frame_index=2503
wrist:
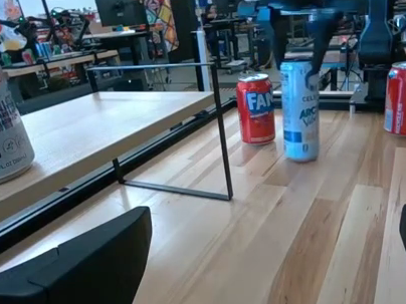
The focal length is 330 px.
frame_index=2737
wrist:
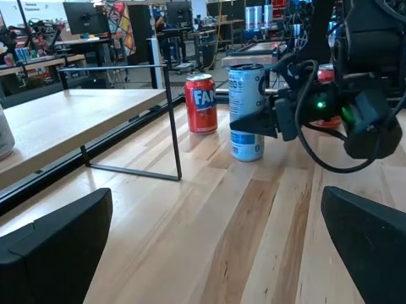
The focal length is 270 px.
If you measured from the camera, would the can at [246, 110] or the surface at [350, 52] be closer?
surface at [350, 52]
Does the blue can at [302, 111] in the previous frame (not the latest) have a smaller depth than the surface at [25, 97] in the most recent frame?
yes
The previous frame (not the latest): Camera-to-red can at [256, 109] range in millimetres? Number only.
573
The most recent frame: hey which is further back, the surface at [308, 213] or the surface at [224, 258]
surface at [308, 213]
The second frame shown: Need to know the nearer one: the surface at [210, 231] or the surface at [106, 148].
surface at [210, 231]
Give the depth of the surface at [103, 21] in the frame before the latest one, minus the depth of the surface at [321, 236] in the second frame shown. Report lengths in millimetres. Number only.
3382
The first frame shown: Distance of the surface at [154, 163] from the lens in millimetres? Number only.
606
